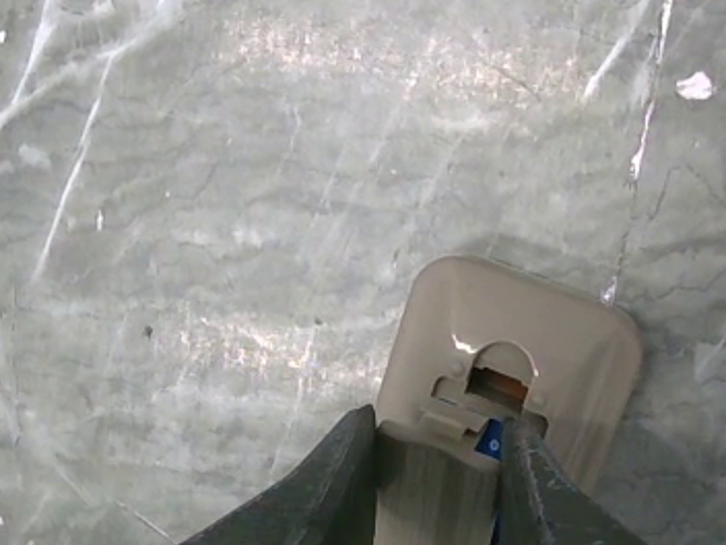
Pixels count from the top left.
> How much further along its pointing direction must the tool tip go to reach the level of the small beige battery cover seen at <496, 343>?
About 2.0 cm, forward only.
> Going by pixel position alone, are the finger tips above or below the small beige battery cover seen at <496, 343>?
In the image, the finger tips are below the small beige battery cover seen at <496, 343>.
